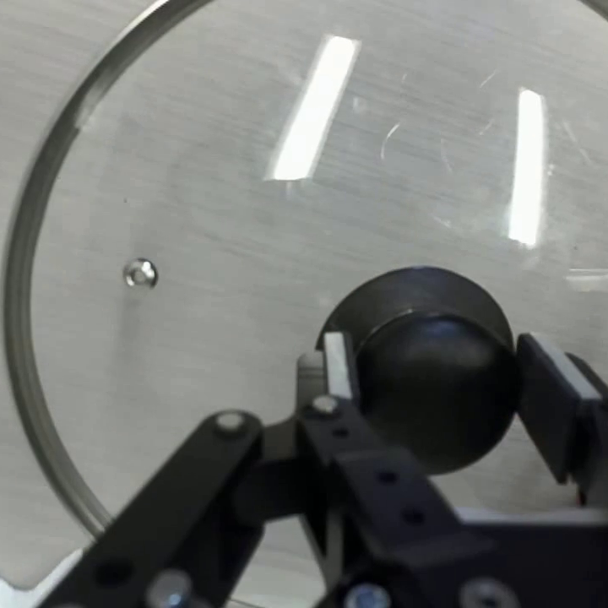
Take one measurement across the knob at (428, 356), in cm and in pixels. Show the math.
Physical size ≈ 5.6 cm
Opposite edges: (388, 272), (478, 460)
Size in the image = √((478 − 388)² + (460 − 272)²) = 208 px
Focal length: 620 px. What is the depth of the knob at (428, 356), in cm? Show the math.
Distance = focal length × physical size / size in the image = 620 × 5.6 / 208 = 16.7 cm
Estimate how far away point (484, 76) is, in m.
0.299
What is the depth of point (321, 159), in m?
0.308
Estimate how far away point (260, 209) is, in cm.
31.5
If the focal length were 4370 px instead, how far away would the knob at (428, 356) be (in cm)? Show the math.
Distance = focal length × physical size / size in the image = 4370 × 5.6 / 208 = 117.7 cm
